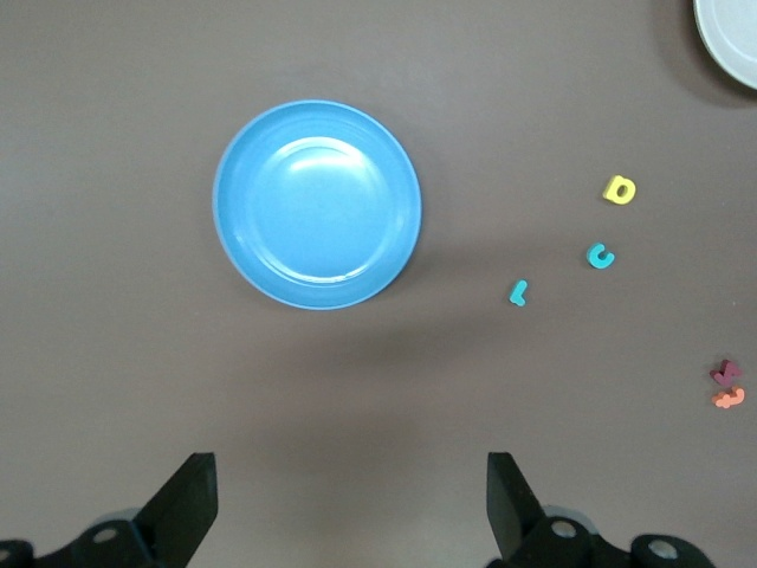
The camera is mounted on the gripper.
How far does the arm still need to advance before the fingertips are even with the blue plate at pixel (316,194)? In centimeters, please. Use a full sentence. The blue plate at pixel (316,194) lies ahead of the gripper tips, along the gripper axis, by 30.0 centimeters.
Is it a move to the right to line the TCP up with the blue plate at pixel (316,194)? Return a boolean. False
